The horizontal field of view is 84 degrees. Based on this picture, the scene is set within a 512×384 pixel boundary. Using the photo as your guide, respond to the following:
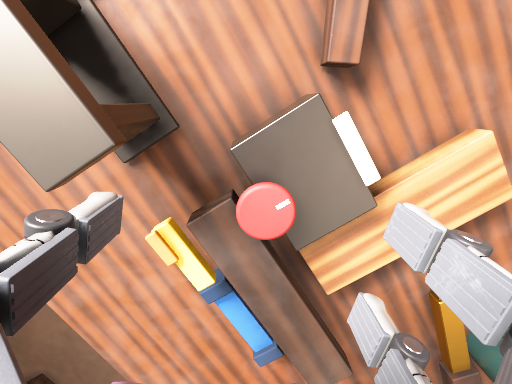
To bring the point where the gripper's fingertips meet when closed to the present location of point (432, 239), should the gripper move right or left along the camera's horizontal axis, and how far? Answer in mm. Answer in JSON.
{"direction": "right", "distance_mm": 72}

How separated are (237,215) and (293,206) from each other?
1.89 inches

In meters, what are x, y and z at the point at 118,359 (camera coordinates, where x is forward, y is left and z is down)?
(0.377, 0.182, 0.222)

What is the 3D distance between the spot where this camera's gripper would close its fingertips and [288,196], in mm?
100

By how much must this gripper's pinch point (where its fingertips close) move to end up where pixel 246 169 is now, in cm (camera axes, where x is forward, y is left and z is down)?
(10.9, 0.6, -4.5)

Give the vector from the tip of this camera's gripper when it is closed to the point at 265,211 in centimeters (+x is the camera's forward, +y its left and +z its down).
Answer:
(9.6, -1.1, -0.8)

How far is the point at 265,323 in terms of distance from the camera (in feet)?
0.96

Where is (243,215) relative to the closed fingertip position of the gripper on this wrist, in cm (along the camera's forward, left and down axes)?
(9.6, 0.8, -0.5)

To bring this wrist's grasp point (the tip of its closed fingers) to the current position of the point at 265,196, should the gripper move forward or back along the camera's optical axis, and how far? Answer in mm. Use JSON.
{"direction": "forward", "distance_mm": 92}

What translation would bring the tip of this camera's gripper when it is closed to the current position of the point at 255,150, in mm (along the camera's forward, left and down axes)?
(104, -2, -61)

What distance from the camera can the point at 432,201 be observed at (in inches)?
11.45

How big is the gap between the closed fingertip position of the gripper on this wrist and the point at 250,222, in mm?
98

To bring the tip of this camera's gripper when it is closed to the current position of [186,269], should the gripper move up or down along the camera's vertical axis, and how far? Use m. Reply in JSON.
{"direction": "down", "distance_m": 0.047}

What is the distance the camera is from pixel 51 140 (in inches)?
6.41

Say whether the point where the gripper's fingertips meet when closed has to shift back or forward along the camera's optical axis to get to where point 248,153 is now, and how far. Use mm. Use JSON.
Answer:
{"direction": "forward", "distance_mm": 104}

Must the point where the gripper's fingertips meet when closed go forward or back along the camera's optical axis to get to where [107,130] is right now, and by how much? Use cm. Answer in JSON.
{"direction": "forward", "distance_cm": 2.0}

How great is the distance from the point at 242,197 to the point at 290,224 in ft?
0.16

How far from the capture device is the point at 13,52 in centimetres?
14.9

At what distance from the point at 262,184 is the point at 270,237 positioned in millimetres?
48

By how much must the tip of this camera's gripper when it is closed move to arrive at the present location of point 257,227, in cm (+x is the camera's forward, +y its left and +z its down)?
(10.0, -0.4, 0.6)
